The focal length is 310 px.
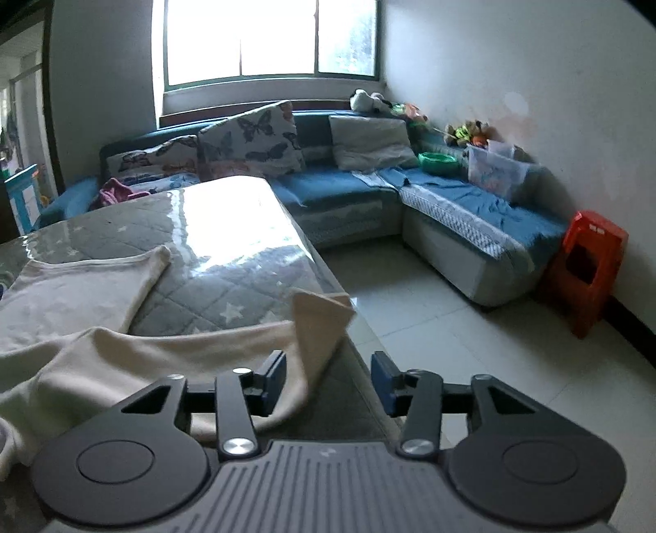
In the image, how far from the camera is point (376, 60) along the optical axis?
2394 millimetres

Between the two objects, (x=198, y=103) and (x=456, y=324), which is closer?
(x=456, y=324)

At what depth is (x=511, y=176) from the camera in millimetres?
1380

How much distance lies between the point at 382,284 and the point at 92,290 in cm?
128.5

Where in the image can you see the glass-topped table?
(245, 242)

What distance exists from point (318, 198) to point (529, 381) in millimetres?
1256

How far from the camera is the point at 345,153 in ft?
6.212

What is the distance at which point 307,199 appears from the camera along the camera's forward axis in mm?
1425

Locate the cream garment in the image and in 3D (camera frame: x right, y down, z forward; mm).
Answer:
(135, 356), at (-143, 53, 187)

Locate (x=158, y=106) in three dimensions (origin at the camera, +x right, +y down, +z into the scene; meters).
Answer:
(-1.190, -1.242, 1.595)

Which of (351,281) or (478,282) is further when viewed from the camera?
(351,281)

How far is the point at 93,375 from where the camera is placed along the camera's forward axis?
159mm

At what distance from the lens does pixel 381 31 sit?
2196 millimetres

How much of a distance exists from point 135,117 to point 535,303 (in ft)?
8.619

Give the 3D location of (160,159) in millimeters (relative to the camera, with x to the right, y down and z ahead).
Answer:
(-998, -746, 1487)

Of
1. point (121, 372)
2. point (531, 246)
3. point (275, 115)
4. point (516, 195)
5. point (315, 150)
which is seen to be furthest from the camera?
point (315, 150)

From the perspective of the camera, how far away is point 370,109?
1.982 m

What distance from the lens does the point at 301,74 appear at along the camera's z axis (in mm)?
2299

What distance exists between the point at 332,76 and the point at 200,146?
1604 millimetres
